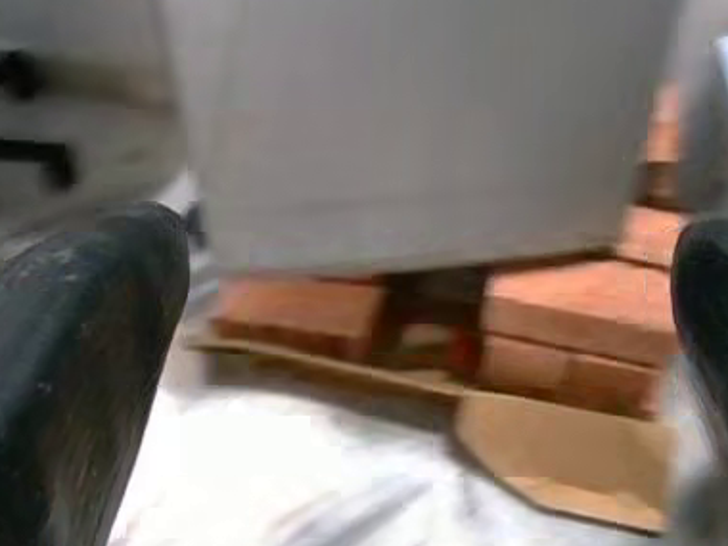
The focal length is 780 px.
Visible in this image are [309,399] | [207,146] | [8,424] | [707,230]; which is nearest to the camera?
[8,424]

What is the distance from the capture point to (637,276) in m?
0.85

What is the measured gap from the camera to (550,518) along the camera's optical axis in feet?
2.80

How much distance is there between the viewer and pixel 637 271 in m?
0.86

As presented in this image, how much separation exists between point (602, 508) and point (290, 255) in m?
0.43

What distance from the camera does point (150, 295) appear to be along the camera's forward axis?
0.09m

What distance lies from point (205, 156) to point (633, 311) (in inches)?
18.48

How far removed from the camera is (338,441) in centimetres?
91.9

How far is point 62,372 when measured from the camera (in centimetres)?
6.6

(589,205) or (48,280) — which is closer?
(48,280)

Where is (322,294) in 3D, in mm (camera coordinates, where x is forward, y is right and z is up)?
(996, -52, -26)

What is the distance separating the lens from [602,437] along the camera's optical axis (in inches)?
33.81

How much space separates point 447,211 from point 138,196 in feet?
1.97

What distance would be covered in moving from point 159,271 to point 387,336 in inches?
36.62

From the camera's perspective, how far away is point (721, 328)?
87 mm

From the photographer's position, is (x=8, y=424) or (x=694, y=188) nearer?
(x=8, y=424)

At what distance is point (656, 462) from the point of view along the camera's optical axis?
0.85 m

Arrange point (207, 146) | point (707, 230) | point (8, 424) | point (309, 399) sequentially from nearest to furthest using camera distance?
1. point (8, 424)
2. point (707, 230)
3. point (207, 146)
4. point (309, 399)

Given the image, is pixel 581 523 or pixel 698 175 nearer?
pixel 581 523

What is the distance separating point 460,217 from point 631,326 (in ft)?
0.69

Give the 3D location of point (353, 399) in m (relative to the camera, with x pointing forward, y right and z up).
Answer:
(0.957, -0.013, -0.151)

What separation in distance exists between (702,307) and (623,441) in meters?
0.82

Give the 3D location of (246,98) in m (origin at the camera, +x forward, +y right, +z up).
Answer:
(0.723, -0.111, 0.164)
